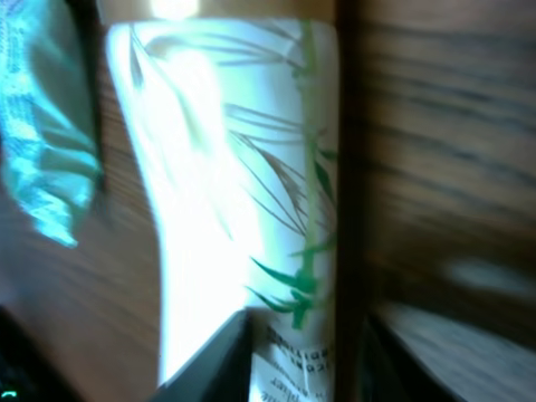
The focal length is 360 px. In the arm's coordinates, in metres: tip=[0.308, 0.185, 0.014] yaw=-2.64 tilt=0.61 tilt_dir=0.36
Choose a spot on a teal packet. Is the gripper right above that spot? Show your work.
Teal packet: pixel (30, 46)
Spot straight below the gripper: (305, 332)
Offset right in the image ≈ -0.121 m
Offset up in the image ≈ 0.073 m
Image right, in the arm's axes = (cos(yaw), sin(yaw)) = (cos(-2.64), sin(-2.64)) = (-0.877, -0.481)
Image up, in the arm's axes = (-sin(yaw), cos(yaw)) = (0.481, -0.877)
Move = offset right · image right + offset up · image up = -0.121 · (-0.877, -0.481) + 0.073 · (0.481, -0.877) = (0.141, -0.006) m
New position = tip + move = (0.308, 0.185) + (0.141, -0.006) = (0.449, 0.179) m
Distance to move = √(0.141² + (-0.006)²) = 0.141 m
Lined up (within 0.02 m)? 0.141 ≥ 0.02, so no
